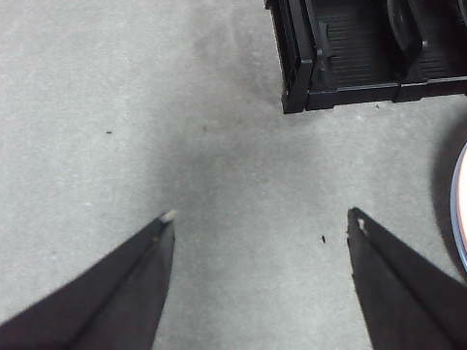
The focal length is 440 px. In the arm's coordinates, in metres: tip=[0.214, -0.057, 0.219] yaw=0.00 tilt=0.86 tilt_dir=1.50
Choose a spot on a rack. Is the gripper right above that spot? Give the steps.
Rack: at (382, 50)
Spot straight below the gripper: (240, 304)
Offset right in the picture ≈ 0.119 m
Offset up in the picture ≈ 0.203 m
Picture right, in the arm's axes = (cos(yaw), sin(yaw)) = (cos(0.00), sin(0.00)) = (1.000, 0.000)
Picture up, in the arm's axes = (-sin(yaw), cos(yaw)) = (0.000, 1.000)
Move = offset right × picture right + offset up × picture up = 0.119 × (1.000, 0.000) + 0.203 × (0.000, 1.000) = (0.119, 0.203) m
Goal = tip + move = (0.214, -0.057) + (0.119, 0.203) = (0.333, 0.146) m
Distance to move = √(0.119² + 0.203²) = 0.235 m
Lined up (within 0.02 m)? 0.235 ≥ 0.02, so no
